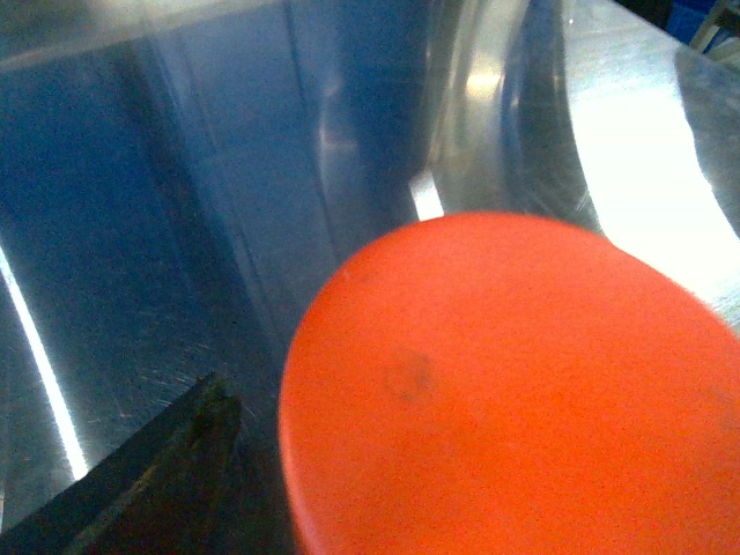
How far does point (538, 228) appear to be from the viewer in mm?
74

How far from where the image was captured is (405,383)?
0.201ft

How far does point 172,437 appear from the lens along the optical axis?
73 millimetres

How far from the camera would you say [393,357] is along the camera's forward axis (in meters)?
0.06

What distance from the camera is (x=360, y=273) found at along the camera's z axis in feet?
0.23

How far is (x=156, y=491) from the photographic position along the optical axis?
0.223 feet

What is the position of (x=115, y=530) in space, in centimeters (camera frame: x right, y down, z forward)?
(-3.4, 3.2, 6.0)

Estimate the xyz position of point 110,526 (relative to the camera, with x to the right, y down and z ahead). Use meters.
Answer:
(-0.034, 0.031, 0.059)

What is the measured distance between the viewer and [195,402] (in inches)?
3.26

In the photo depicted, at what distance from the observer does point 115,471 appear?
68mm

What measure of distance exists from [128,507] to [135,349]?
0.07 meters

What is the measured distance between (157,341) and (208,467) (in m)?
0.06

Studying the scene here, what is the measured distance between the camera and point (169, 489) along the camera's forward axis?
0.07 metres

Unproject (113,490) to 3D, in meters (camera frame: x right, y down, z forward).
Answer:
(-0.036, 0.028, 0.064)

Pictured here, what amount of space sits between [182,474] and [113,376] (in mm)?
60

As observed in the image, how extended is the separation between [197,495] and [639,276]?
0.08 metres
